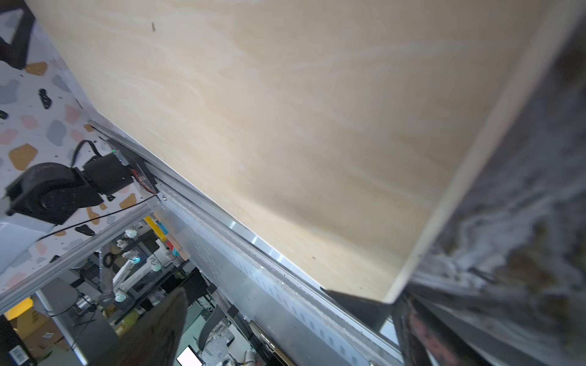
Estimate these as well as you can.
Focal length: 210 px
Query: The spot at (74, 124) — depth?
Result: I'd say 54.9cm.
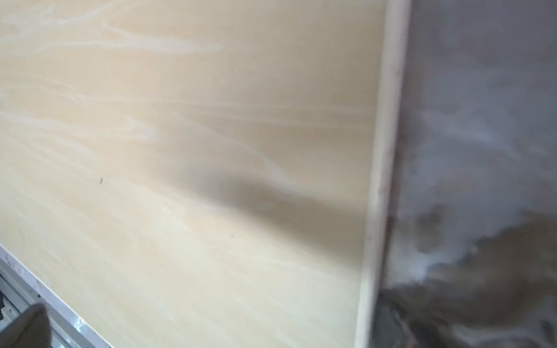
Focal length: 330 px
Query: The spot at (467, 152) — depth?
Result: I'd say 8.3cm.
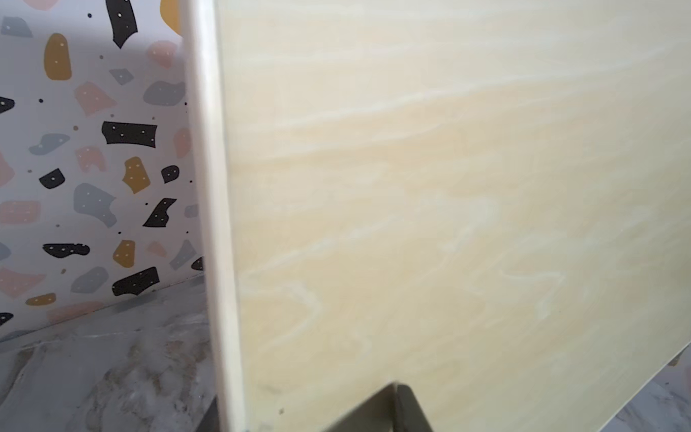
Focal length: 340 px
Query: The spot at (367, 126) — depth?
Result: I'd say 6.5cm.
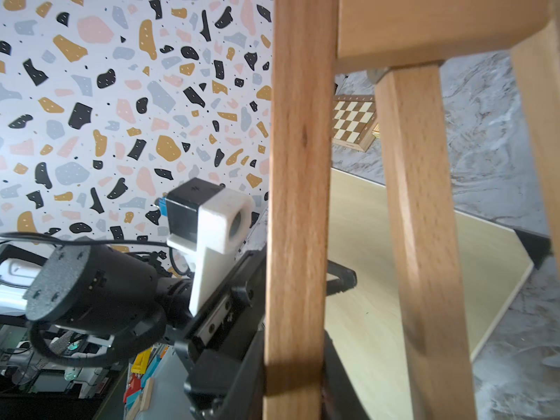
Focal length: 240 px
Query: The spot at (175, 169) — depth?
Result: I'd say 67.8cm.
